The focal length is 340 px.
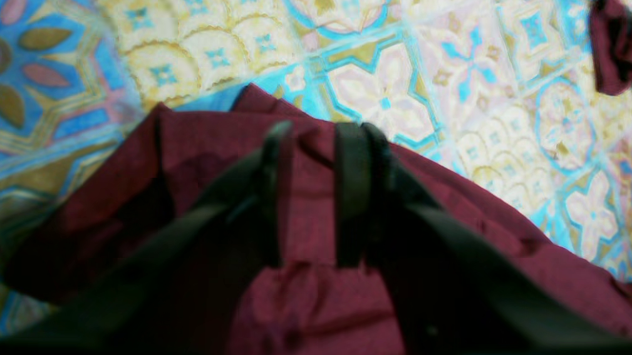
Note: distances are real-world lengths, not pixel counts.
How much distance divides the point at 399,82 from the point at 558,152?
0.173 metres

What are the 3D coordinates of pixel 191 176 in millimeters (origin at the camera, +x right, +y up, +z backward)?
(-58, 1, -160)

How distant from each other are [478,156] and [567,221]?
4.60 inches

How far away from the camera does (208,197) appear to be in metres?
0.086

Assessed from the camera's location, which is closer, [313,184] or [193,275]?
[193,275]

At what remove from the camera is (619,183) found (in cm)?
32.7

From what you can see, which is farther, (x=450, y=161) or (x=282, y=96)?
(x=450, y=161)

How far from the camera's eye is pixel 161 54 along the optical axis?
166 millimetres

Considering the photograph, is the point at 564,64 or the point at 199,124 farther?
the point at 564,64

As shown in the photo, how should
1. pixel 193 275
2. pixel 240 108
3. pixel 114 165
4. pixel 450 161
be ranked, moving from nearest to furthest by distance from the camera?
pixel 193 275 → pixel 114 165 → pixel 240 108 → pixel 450 161

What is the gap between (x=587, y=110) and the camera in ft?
1.024

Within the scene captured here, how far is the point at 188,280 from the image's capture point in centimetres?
6.8

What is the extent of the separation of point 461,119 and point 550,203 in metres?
0.117

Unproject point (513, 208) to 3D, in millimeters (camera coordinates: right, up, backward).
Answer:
(148, -23, -251)

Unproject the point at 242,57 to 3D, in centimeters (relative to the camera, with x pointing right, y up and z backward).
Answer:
(-4.0, 6.5, -18.3)

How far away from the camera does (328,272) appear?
185 millimetres

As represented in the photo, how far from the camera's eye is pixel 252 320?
0.166 metres

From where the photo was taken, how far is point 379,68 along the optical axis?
21.9cm

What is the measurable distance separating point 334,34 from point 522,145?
18.1 centimetres

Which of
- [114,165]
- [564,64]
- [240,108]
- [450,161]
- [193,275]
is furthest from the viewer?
[564,64]

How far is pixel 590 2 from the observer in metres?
0.324

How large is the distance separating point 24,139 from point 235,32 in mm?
107

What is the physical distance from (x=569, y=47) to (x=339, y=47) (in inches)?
9.69
